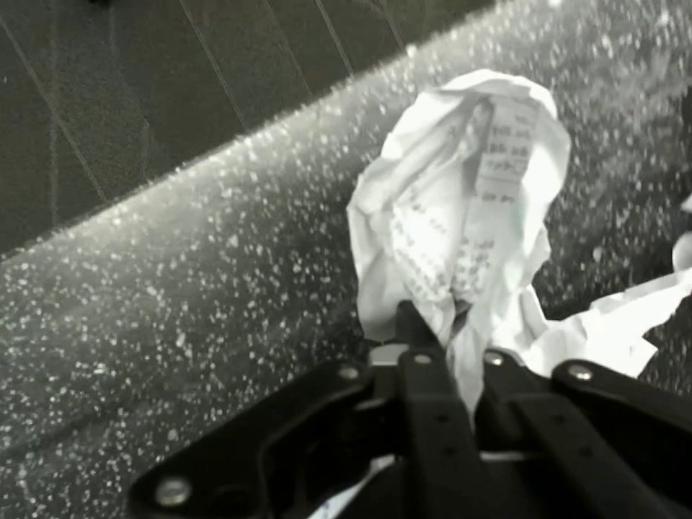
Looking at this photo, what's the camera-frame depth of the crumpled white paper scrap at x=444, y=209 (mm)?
152
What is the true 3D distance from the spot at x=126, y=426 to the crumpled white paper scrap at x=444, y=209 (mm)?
153
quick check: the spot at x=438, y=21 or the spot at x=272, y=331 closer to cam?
spot at x=272, y=331
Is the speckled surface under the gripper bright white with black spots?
No, the surface is dark grey with pale speckles.
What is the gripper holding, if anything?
It is holding a crumpled piece of white paper with printing on it.
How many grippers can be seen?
One gripper.
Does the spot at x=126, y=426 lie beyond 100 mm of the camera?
yes
